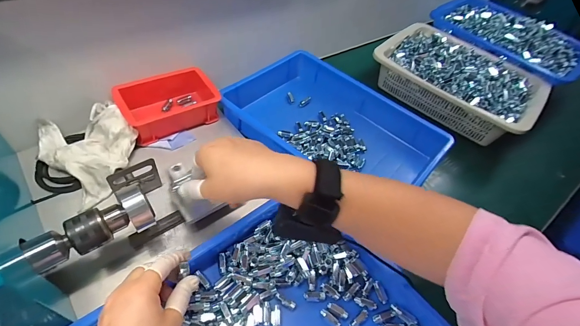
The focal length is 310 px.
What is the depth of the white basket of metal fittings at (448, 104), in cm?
69.0
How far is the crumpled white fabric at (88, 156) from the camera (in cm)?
45.1
